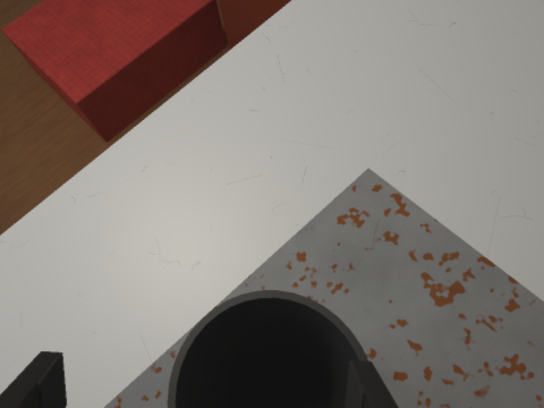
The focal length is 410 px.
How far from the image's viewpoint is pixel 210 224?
29.8cm

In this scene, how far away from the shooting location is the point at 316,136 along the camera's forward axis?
1.063ft

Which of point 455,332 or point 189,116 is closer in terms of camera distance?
point 455,332

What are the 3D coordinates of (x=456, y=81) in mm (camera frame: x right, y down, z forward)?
(144, -97, 335)

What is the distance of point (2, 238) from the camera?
30.8 cm

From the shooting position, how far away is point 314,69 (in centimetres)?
35.4

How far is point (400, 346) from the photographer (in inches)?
9.91

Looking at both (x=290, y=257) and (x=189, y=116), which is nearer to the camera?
(x=290, y=257)

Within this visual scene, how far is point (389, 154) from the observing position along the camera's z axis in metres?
0.31

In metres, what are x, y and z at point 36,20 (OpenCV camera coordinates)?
(-0.870, -0.678, 1.475)

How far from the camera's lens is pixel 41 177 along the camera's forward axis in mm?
1437

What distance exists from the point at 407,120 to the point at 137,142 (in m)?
0.21

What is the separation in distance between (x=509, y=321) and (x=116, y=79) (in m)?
1.35

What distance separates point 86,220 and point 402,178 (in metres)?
0.24

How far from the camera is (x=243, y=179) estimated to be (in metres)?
0.31

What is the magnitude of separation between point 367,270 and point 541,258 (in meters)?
0.10
